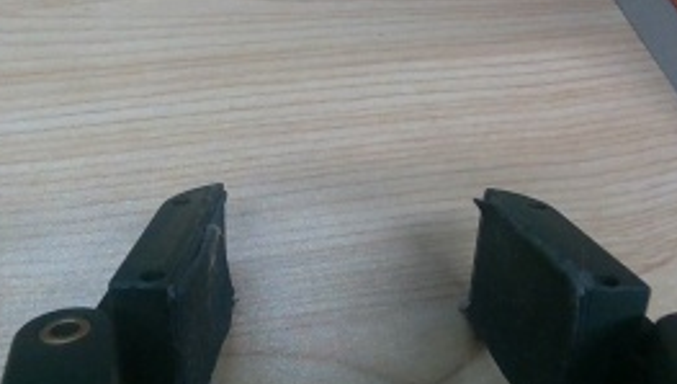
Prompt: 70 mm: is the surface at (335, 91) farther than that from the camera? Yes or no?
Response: Yes

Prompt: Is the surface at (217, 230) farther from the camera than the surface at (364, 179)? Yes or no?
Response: No

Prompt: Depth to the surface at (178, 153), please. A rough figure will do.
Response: 124 mm

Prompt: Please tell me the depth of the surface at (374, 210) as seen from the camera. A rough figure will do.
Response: 121 mm

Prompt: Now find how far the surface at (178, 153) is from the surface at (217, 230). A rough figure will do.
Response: 43 mm

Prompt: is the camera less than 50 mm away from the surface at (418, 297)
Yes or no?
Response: No

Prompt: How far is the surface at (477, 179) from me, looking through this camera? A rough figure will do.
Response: 127 mm

